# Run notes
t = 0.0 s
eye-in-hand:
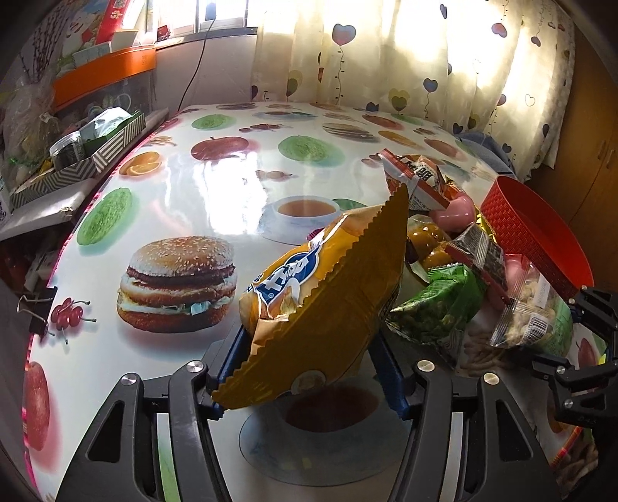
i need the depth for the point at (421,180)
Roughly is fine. approx. 7 inches
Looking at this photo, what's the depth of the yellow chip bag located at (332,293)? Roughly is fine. approx. 3 inches
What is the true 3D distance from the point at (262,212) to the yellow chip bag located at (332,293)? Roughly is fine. approx. 6 inches
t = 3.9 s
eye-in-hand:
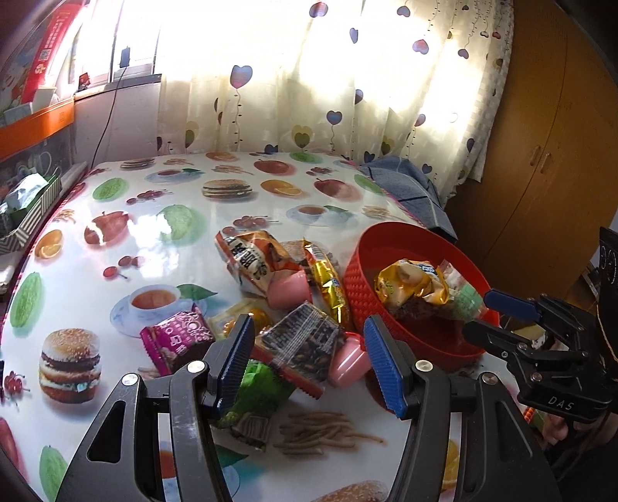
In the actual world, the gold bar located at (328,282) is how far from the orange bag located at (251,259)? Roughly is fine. approx. 3 inches
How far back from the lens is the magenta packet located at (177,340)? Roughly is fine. approx. 6 inches
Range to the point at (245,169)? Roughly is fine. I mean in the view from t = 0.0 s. approx. 10 inches
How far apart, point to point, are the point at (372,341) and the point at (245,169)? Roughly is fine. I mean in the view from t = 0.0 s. approx. 9 inches
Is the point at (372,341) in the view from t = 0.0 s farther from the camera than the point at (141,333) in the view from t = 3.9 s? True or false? false
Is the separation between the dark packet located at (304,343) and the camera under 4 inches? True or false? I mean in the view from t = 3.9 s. false
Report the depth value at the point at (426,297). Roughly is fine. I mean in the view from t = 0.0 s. approx. 5 inches
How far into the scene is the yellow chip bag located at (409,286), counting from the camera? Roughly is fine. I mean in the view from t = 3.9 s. approx. 8 inches
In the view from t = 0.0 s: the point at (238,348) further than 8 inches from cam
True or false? false
